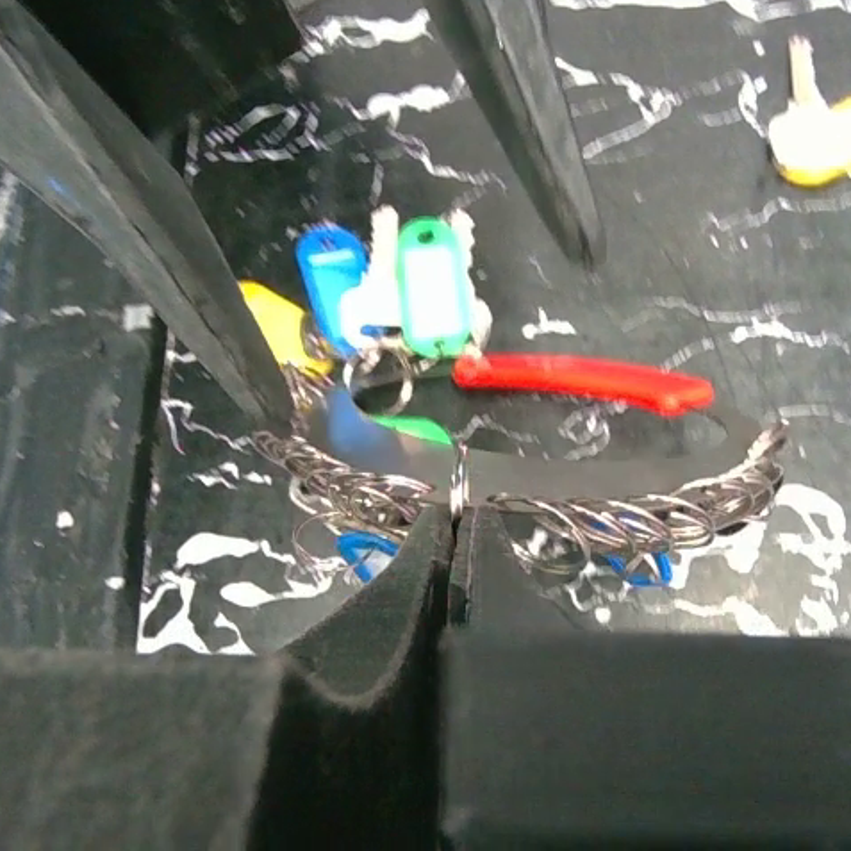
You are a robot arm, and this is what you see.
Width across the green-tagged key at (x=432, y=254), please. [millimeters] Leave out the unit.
21
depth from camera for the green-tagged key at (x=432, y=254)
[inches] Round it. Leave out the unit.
10
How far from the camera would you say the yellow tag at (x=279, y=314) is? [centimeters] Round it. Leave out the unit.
26
